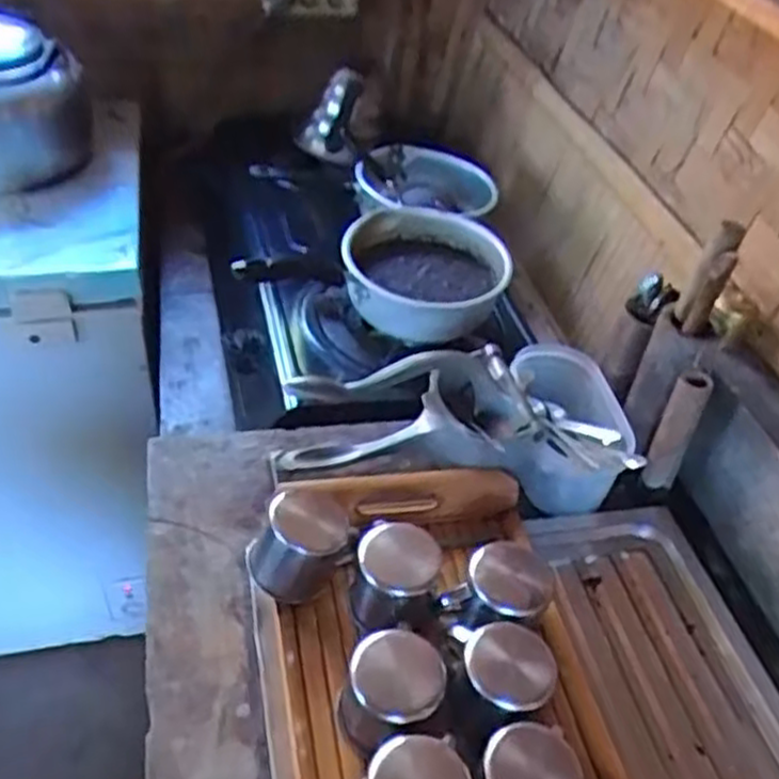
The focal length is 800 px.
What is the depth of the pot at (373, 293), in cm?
93.0
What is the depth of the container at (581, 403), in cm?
79.4
